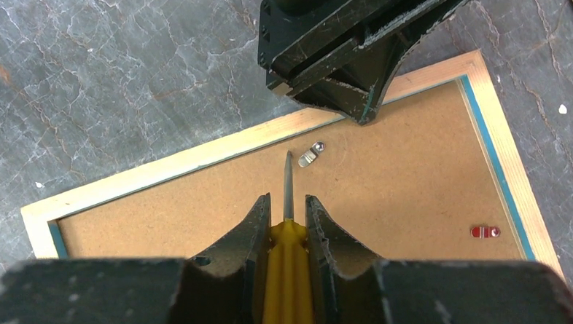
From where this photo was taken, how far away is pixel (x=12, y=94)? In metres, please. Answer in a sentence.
The camera sees pixel (x=12, y=94) at a depth of 0.237 metres.

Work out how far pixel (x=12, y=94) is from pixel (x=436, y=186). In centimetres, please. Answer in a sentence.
The straight-line distance between pixel (x=12, y=94) and pixel (x=436, y=186) is 31.9 centimetres.

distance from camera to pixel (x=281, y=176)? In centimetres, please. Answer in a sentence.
Pixel (x=281, y=176) has a depth from the camera of 22.5 centimetres.

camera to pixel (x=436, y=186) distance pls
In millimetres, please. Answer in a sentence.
Pixel (x=436, y=186) is at a depth of 224 millimetres.

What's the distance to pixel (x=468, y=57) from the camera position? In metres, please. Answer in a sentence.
Measured from the camera, pixel (x=468, y=57) is 0.219 metres away.

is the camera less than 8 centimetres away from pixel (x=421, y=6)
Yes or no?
no

